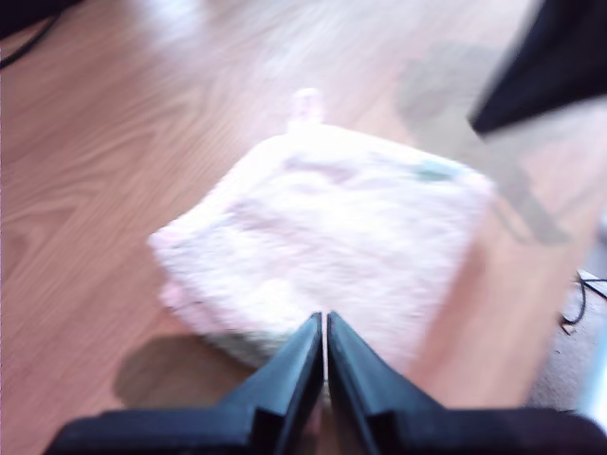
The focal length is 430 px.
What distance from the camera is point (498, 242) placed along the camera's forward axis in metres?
0.268

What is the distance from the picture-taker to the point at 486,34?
0.378m

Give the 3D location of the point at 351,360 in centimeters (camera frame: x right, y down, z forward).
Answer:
(0.9, 2.9, 9.8)

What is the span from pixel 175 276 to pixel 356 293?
9.4 centimetres

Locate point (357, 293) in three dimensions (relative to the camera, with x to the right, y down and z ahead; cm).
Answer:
(2.4, 3.1, 22.0)

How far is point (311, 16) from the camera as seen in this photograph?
378 mm

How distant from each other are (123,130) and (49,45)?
0.116 meters

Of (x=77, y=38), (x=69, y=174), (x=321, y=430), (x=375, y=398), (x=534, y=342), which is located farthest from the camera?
(x=77, y=38)

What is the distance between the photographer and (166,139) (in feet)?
0.970

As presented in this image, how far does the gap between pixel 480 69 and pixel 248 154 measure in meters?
0.208

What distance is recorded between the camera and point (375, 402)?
81mm

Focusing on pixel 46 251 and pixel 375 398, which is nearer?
pixel 375 398

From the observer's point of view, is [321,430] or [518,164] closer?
[321,430]

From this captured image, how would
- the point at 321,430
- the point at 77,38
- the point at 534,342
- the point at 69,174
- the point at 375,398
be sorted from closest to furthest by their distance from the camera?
the point at 375,398 < the point at 321,430 < the point at 534,342 < the point at 69,174 < the point at 77,38

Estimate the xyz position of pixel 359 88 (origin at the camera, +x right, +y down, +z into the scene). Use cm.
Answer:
(3.9, -11.2, 33.4)

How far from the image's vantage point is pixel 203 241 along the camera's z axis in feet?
0.763

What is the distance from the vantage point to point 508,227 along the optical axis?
0.275 metres

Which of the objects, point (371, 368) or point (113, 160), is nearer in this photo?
point (371, 368)

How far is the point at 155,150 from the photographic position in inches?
11.41

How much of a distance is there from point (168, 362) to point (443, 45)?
327 mm

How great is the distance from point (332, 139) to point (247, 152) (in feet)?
0.197

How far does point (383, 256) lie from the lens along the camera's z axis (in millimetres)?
231

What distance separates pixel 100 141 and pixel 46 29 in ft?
0.431
